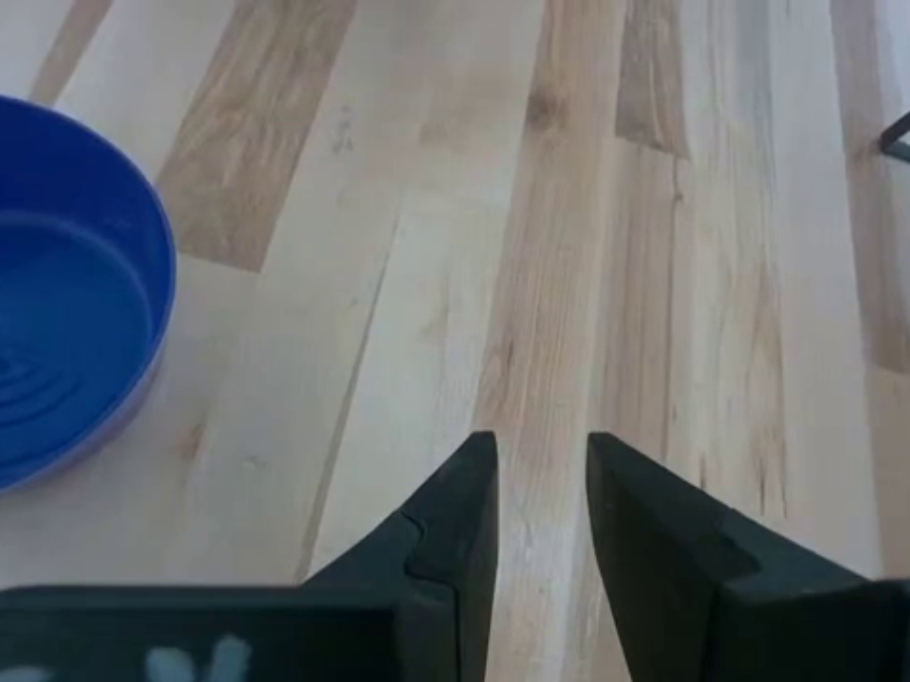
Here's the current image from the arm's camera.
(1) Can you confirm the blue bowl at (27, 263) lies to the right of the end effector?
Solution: no
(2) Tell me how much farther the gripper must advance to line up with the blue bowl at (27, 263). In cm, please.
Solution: about 10.1 centimeters
